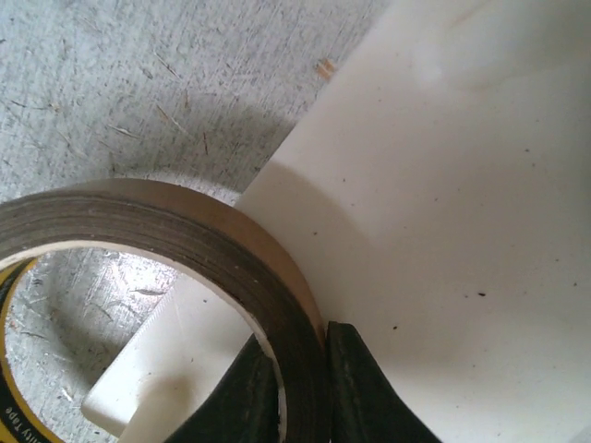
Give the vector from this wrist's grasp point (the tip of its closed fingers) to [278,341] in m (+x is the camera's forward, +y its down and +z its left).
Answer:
(-0.021, -0.008, 0.004)

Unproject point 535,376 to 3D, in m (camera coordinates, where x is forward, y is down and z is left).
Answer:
(0.113, 0.050, -0.077)

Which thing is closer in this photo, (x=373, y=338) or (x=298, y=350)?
(x=298, y=350)

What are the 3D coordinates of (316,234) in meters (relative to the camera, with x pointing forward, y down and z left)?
(0.104, 0.004, -0.007)

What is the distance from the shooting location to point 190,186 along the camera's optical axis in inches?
4.02

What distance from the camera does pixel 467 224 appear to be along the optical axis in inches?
4.04

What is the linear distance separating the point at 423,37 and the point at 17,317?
0.477ft

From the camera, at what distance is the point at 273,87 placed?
0.095 meters

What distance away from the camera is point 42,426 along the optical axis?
0.117 m

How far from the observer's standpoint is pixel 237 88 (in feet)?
0.314

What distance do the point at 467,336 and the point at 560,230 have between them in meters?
0.041

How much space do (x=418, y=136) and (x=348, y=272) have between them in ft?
0.142

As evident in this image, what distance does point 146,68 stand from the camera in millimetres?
95

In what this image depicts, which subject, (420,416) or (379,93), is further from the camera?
(420,416)

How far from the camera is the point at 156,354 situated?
114 millimetres

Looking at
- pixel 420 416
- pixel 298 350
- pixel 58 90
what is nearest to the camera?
pixel 298 350

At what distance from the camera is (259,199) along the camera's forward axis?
0.102 m

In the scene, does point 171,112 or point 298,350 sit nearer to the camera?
point 298,350

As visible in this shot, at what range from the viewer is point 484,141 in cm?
9.8

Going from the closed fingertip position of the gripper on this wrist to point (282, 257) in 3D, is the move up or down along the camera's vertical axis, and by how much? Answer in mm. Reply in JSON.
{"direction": "up", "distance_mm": 23}

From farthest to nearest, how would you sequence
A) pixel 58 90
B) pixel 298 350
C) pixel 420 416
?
pixel 420 416, pixel 58 90, pixel 298 350

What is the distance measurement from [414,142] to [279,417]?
77 millimetres

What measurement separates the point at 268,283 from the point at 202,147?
0.155ft

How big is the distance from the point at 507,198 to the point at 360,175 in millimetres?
43

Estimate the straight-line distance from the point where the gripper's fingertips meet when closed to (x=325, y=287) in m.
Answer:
0.019

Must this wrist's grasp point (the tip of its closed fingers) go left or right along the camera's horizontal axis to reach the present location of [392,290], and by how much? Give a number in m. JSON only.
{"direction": "right", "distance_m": 0.029}

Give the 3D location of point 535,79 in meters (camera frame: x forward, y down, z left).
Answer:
(0.094, -0.037, -0.064)
